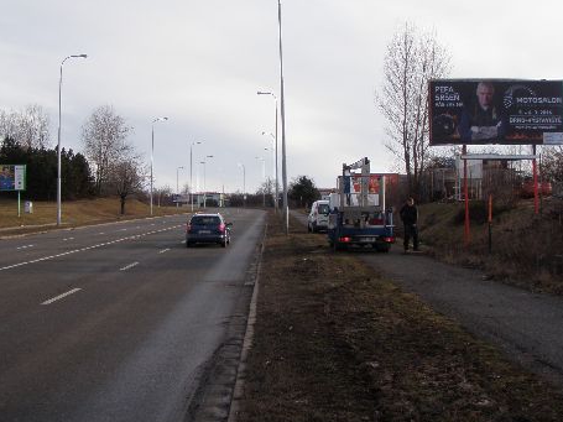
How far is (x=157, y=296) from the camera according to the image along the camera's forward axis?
1493 cm

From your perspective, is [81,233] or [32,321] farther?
[81,233]

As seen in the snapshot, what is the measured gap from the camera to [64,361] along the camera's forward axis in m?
8.57

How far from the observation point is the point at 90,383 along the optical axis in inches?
297

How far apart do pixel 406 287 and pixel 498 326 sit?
4.84m

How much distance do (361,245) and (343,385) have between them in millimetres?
19768

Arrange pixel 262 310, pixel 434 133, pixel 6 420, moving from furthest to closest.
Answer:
pixel 434 133
pixel 262 310
pixel 6 420

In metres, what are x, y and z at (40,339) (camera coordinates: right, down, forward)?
(-3.23, 1.72, 9.99)

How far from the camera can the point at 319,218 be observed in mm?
42448

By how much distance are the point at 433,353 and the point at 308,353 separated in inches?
55.0

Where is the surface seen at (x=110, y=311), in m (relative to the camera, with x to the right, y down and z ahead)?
(-2.92, 1.71, 12.74)

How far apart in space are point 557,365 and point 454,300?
17.8 ft

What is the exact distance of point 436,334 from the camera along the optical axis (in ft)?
31.1

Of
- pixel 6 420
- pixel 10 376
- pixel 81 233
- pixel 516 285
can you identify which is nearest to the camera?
pixel 6 420

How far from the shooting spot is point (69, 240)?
3679cm

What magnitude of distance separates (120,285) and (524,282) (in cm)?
880

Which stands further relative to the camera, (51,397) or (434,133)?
(434,133)

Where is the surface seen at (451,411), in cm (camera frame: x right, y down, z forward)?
(135, 159, 597)

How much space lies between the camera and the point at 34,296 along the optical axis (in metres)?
14.7

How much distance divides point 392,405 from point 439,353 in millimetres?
2288

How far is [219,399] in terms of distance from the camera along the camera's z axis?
691 centimetres

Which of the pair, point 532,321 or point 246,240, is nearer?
point 532,321

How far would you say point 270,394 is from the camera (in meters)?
6.74
